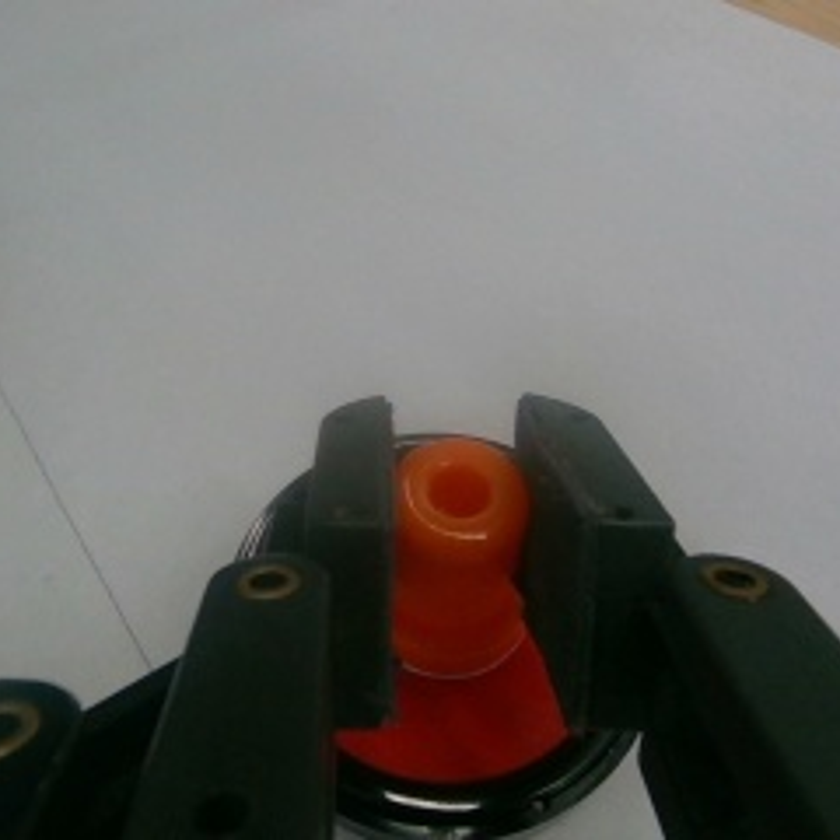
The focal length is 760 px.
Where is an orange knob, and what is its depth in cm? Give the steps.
Location: (463, 495)
Endpoints: (457, 677), (463, 439)
Size in pixels = √((463 - 457)² + (677 - 439)²) = 238 px
Actual size ≈ 3.1 cm
Depth = focal length × actual size / size in pixels = 760 × 3.1 / 238 = 9.9 cm
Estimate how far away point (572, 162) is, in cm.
22.4
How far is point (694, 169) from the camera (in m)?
0.22
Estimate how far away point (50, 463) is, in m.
0.15
